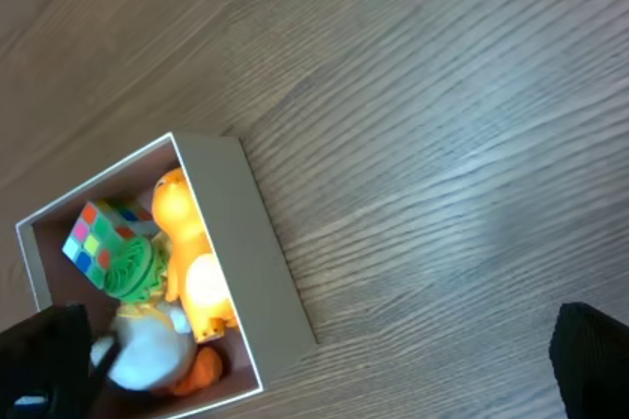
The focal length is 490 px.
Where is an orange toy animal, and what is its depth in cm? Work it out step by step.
Location: (195, 280)
Edges: (156, 184), (213, 338)
Apparent size = √((213 - 156)² + (338 - 184)²) = 164 px
Physical size ≈ 12.9 cm
Depth = focal length × physical size / apparent size = 490 × 12.9 / 164 = 38.5 cm
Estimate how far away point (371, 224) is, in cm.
38.9
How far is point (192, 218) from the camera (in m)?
0.388
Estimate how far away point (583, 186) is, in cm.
32.9
